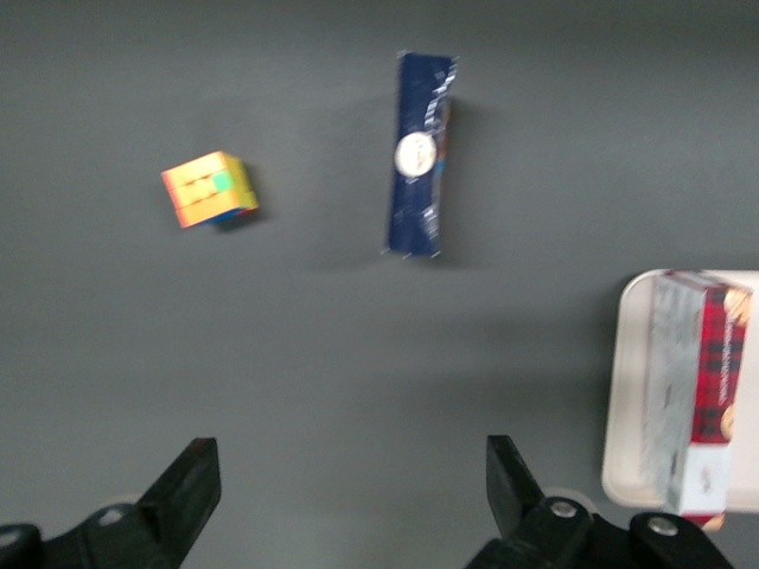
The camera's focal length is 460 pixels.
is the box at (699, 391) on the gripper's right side yes
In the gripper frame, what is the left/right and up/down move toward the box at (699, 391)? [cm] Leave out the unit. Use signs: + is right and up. 27.6, -6.7
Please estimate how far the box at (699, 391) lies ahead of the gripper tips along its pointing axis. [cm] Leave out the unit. 20.7
